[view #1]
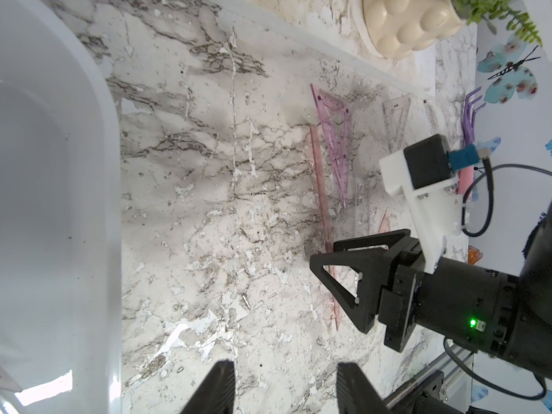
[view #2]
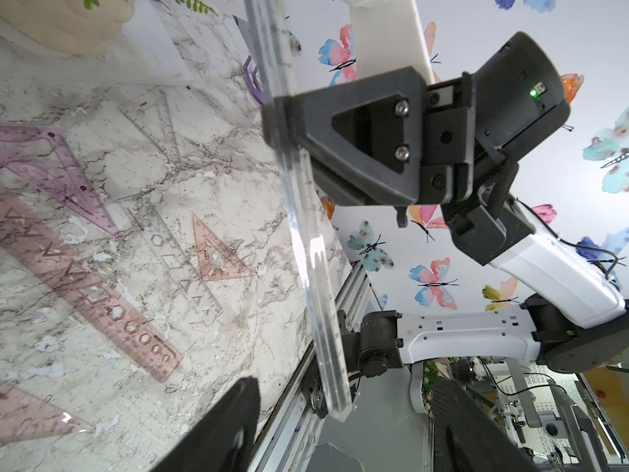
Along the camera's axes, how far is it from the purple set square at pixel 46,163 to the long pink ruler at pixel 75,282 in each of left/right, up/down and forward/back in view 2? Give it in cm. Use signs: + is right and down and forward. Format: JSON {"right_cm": 3.3, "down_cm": 9.9, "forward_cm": -0.7}
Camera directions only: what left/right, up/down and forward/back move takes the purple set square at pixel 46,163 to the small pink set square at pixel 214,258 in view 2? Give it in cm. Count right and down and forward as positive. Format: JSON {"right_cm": 9.2, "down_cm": 8.7, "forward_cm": 11.9}
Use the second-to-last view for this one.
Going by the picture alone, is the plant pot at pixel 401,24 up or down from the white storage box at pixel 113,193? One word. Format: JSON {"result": "up"}
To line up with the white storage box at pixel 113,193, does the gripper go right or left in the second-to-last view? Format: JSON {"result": "left"}
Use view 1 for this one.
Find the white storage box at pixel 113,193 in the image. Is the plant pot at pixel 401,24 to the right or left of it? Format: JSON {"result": "right"}
